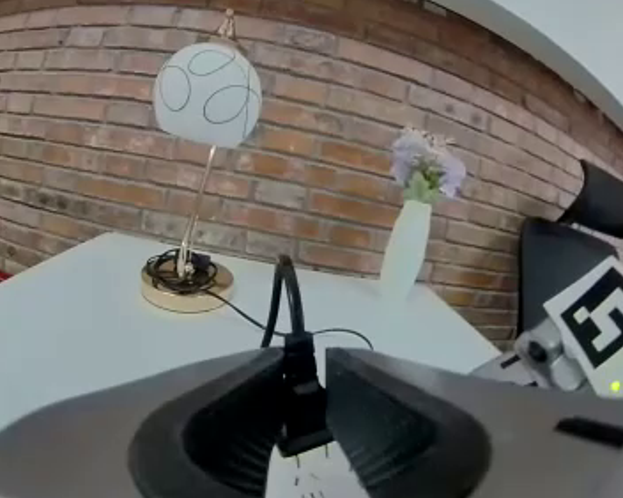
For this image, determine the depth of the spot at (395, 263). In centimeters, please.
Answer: 51.5
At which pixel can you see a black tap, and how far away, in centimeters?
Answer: Not found.
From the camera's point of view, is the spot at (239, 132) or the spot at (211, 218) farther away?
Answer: spot at (211, 218)
